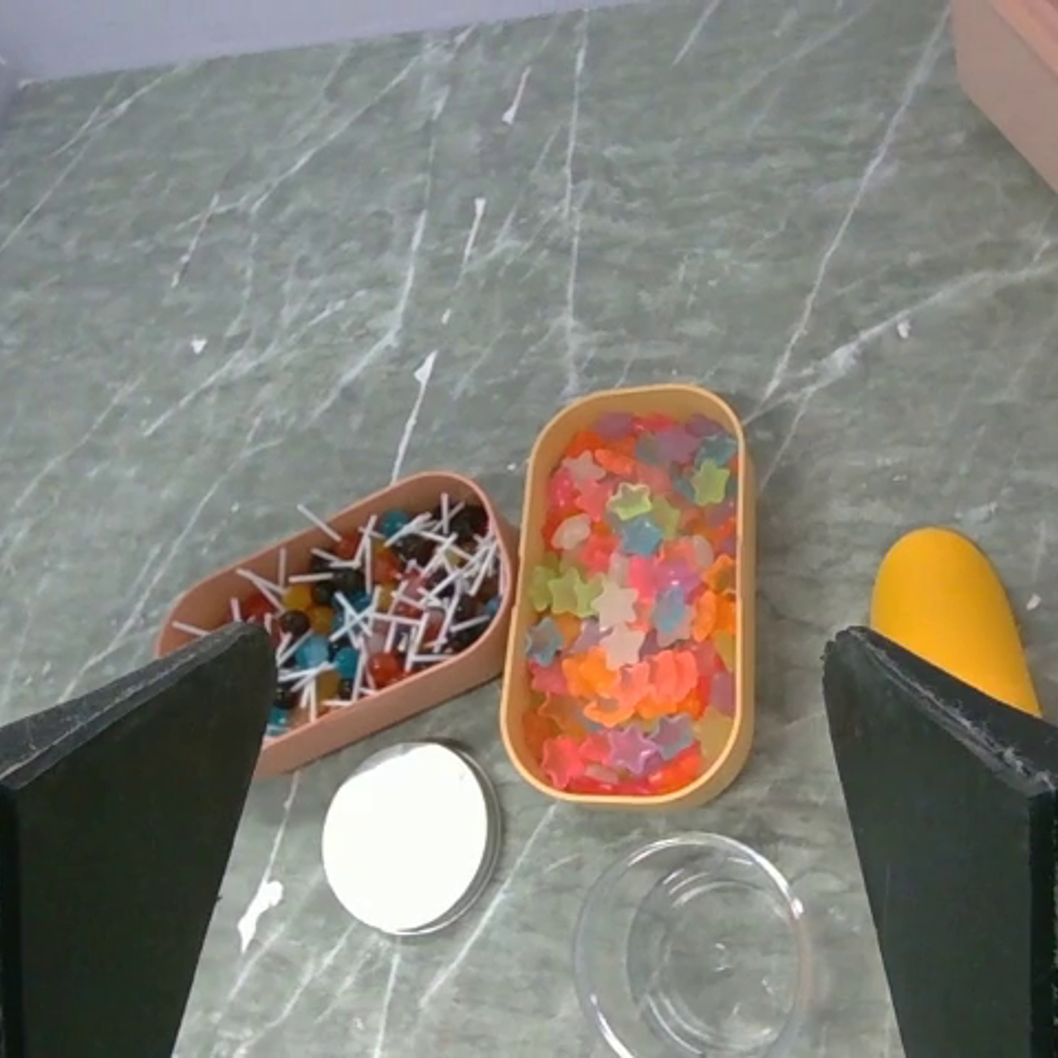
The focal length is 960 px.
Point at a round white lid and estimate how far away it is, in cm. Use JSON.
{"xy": [406, 836], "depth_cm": 42.9}
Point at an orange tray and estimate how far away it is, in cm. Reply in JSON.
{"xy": [342, 726], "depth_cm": 44.0}
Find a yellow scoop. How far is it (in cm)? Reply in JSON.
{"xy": [940, 596], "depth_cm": 38.7}
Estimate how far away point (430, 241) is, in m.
0.59
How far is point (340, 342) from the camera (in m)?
0.58
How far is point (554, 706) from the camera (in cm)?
41.7
